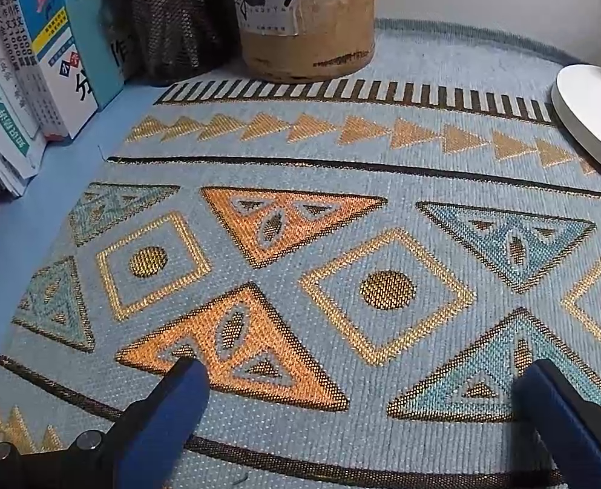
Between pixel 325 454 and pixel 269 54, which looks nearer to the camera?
pixel 325 454

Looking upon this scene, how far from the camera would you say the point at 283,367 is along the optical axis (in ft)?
0.389

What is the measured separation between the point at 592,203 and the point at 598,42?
197mm

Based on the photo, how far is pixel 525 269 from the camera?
4.98 inches

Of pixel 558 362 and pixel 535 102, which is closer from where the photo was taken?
pixel 558 362

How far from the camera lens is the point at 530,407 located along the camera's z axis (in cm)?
9.0

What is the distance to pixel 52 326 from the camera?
0.461 feet

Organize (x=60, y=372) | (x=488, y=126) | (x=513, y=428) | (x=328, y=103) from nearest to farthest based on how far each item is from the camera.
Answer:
(x=513, y=428) < (x=60, y=372) < (x=488, y=126) < (x=328, y=103)

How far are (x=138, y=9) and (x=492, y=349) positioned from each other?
305 mm

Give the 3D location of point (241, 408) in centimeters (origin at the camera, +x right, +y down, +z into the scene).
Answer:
(-2.0, 5.2, 11.2)

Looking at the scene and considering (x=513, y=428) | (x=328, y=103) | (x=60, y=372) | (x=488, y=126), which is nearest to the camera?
(x=513, y=428)

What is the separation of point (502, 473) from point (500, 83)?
235mm

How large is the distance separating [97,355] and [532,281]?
174 millimetres

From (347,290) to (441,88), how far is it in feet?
0.520

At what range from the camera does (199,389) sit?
10.8cm

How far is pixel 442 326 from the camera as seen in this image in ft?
0.390

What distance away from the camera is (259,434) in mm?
106

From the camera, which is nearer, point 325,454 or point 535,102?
point 325,454

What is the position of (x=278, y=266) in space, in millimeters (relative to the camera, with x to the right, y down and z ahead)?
(-8, 9, 144)

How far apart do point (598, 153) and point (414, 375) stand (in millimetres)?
160

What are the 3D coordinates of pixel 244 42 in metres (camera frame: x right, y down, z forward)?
(-0.043, -0.137, 0.226)

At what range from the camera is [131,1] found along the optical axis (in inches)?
8.51

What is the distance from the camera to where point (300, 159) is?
0.596ft
